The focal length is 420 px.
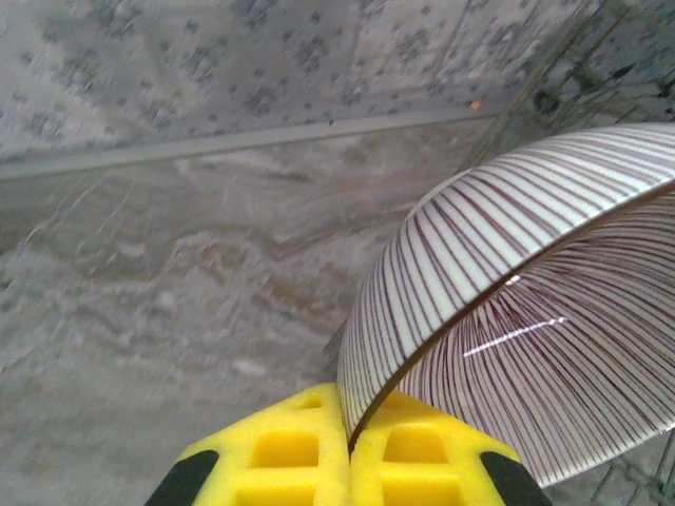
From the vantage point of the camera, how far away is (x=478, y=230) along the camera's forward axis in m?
0.07

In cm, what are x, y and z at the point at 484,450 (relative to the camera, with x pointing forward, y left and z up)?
(6.2, -2.2, -3.0)

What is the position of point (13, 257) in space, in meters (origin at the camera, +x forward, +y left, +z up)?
(0.422, 0.340, -0.004)

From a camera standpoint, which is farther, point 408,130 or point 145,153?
point 408,130

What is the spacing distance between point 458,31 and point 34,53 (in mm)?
418

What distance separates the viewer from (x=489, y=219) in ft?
0.21

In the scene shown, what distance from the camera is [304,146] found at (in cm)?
51.5

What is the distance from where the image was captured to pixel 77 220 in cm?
44.4

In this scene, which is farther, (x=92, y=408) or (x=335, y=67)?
(x=335, y=67)

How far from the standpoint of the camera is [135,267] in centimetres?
43.6

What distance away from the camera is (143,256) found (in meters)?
0.44

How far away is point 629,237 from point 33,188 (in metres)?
0.54

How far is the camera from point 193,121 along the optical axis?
488 millimetres

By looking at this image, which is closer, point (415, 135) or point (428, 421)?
point (428, 421)

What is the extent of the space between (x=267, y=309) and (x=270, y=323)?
15 millimetres

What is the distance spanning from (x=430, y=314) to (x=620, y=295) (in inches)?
3.73

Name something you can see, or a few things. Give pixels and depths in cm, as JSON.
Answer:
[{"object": "striped bowl", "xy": [526, 316], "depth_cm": 13.7}]

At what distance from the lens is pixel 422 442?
2.76 inches
